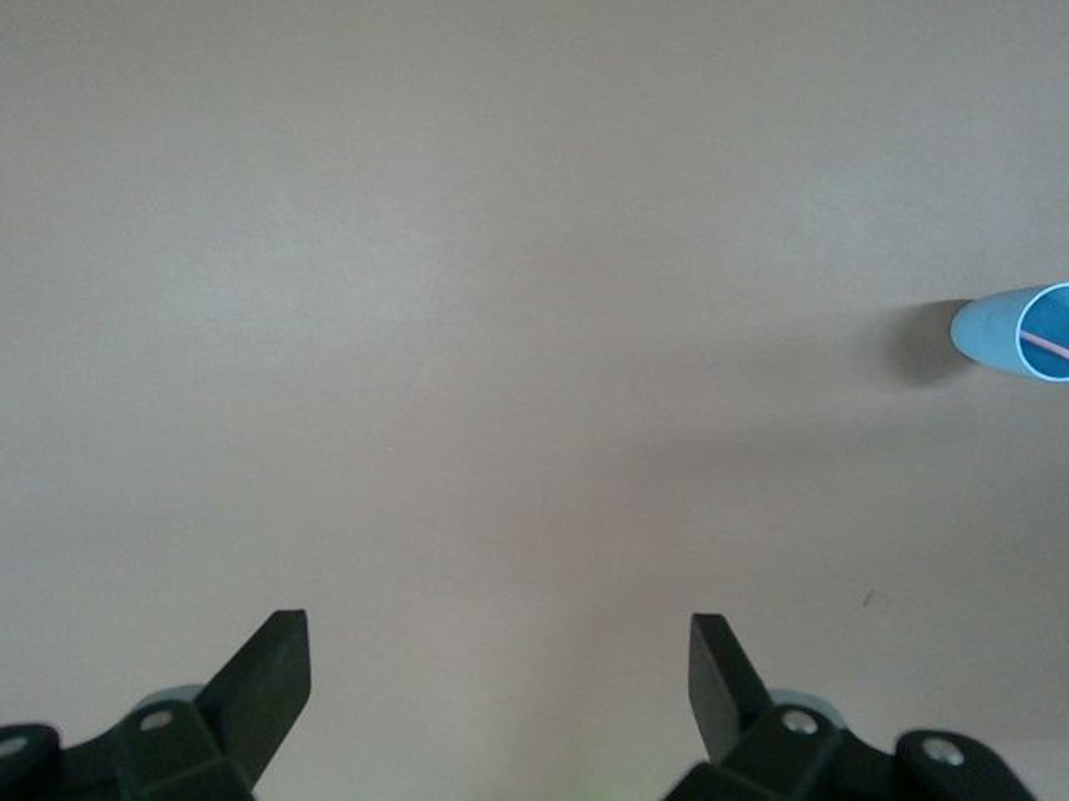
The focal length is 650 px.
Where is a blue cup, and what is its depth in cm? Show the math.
Position in the image: (1014, 329)
Edge pixels: (1009, 291), (1009, 371)
Apparent size = 371 - 291 = 80 px
Physical size ≈ 6.5 cm
Depth = focal length · physical size / apparent size = 650 · 6.5 / 80 = 52.8 cm
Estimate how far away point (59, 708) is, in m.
0.66
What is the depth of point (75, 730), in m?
0.67
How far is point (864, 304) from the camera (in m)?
0.60
